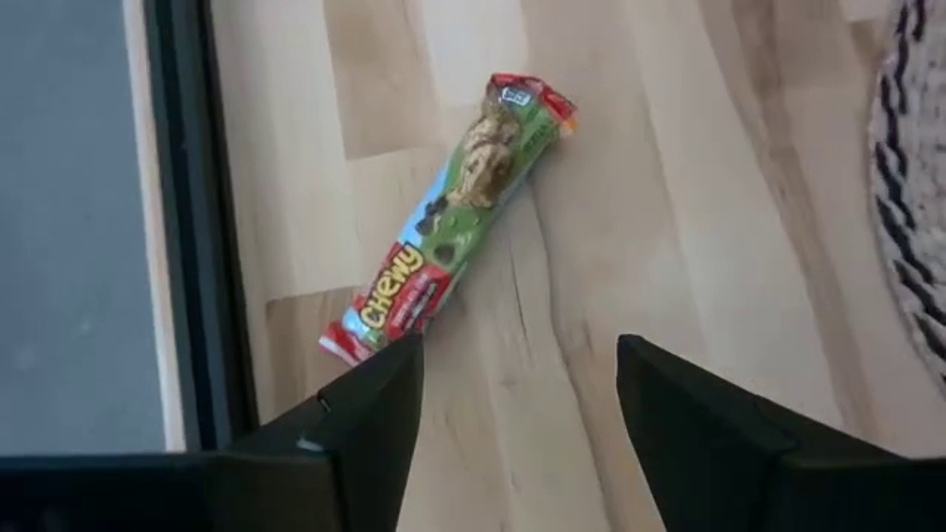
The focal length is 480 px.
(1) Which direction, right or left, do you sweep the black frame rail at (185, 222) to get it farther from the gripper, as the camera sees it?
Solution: left
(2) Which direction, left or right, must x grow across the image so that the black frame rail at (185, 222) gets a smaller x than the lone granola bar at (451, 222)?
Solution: right
